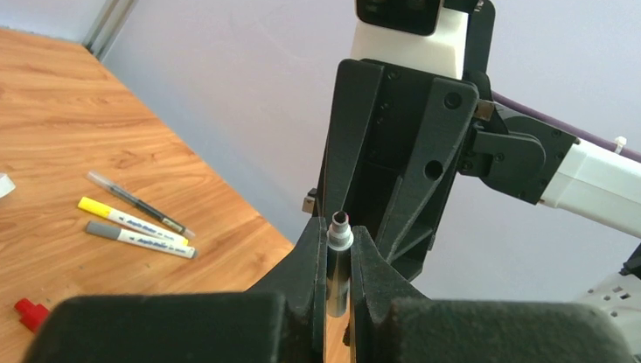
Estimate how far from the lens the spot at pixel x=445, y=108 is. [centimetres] 16.3
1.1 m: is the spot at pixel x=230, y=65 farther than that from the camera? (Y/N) N
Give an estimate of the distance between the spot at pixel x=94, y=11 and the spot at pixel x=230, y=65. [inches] 10.4
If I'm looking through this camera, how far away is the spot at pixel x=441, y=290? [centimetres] 68.9
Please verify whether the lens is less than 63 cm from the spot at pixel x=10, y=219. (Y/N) Y
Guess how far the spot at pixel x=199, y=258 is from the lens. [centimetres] 47.8
